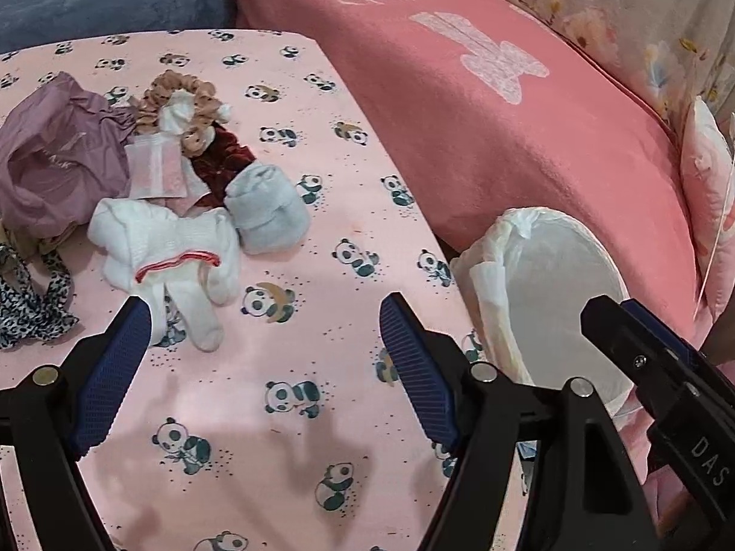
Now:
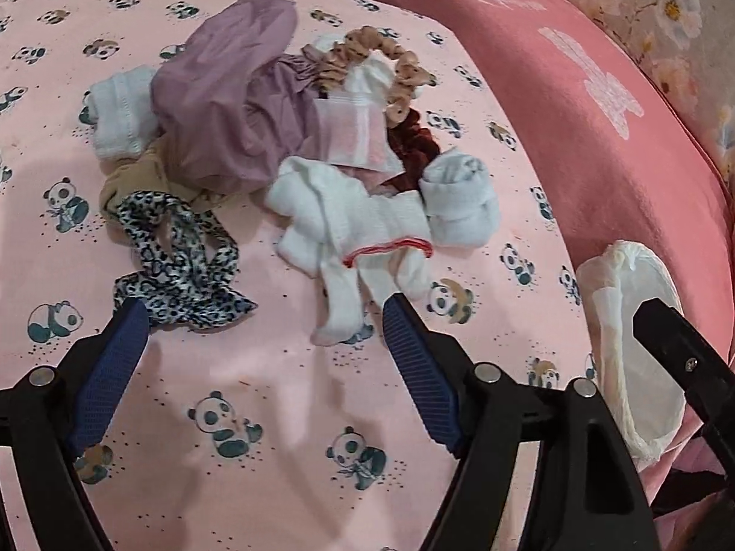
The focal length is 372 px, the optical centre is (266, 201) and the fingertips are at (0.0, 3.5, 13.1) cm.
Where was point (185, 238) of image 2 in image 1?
[17, 273]
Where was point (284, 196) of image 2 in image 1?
[98, 231]
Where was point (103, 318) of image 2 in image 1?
out of view
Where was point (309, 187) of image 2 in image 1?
[117, 221]
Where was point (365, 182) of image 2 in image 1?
[174, 208]
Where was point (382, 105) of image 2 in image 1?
[178, 138]
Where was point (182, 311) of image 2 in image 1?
[30, 328]
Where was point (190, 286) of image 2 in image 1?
[25, 307]
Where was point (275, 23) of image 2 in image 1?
[38, 107]
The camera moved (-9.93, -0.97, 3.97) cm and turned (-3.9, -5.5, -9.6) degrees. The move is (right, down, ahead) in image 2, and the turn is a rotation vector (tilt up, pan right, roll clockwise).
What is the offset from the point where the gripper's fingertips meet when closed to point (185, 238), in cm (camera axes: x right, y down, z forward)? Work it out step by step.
In image 1: (17, 273)
Lens distortion: too large to triangulate
Estimated depth ~ 16.0 cm
Right of the camera = (x - centre x) * depth / focal length = (185 - 266) * 16.0 / 372 = -3.5 cm
Down from the camera = (y - centre y) * depth / focal length = (238 - 201) * 16.0 / 372 = 1.6 cm
From the fingertips = (right, down, depth) - fingertips = (-3.5, 1.6, 16.0) - (0.0, 3.5, 13.1) = (-3.5, -1.9, 2.9) cm
Would the fingertips close on that exact spot? no
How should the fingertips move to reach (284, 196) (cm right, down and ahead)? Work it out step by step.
In image 1: (98, 231)
Lens distortion: too large to triangulate
Estimated depth ~ 19.9 cm
Right of the camera = (x - centre x) * depth / focal length = (284 - 266) * 19.9 / 372 = 1.0 cm
Down from the camera = (y - centre y) * depth / focal length = (196 - 201) * 19.9 / 372 = -0.3 cm
From the fingertips = (right, down, depth) - fingertips = (1.0, -0.3, 19.9) - (0.0, 3.5, 13.1) = (1.0, -3.8, 6.8) cm
Would the fingertips close on that exact spot? no
